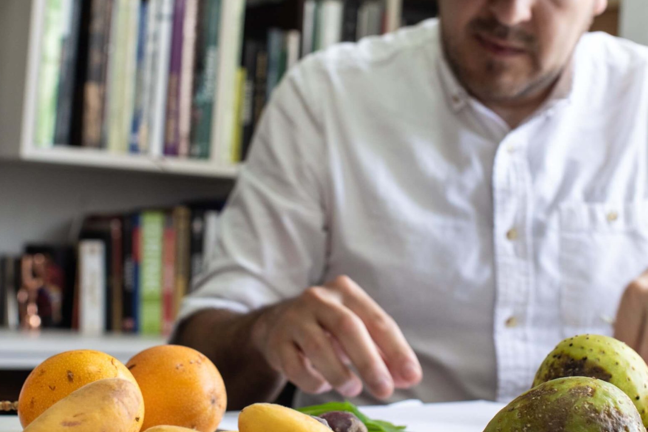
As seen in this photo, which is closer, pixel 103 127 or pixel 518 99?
pixel 518 99

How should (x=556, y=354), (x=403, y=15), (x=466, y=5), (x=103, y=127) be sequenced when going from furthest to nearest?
1. (x=403, y=15)
2. (x=103, y=127)
3. (x=466, y=5)
4. (x=556, y=354)

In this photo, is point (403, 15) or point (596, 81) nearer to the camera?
point (596, 81)

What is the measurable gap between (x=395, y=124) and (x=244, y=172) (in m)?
0.25

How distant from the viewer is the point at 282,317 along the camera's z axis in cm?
115

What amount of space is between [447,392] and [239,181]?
460 millimetres

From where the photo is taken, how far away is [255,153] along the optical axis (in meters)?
1.73

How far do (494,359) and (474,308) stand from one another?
0.08 metres

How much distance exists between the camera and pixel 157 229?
2.28 meters

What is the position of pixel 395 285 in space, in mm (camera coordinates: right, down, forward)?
(107, 103, 1612)

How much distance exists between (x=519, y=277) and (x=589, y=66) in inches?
15.7

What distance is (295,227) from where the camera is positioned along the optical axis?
64.2 inches

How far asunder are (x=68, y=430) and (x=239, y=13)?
1.84 metres

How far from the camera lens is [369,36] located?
2463 mm

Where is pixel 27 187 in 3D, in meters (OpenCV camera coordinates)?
(-0.64, -0.06, 2.38)

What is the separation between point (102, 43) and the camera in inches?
85.3

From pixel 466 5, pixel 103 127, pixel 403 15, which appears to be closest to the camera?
pixel 466 5

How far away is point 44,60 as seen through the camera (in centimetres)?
211

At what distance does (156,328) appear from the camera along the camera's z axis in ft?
7.43

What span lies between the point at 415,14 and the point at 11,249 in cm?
112

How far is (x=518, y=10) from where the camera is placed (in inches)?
58.3

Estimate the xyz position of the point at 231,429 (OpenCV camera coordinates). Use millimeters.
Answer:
(-72, 167, 857)

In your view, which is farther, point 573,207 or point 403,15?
point 403,15
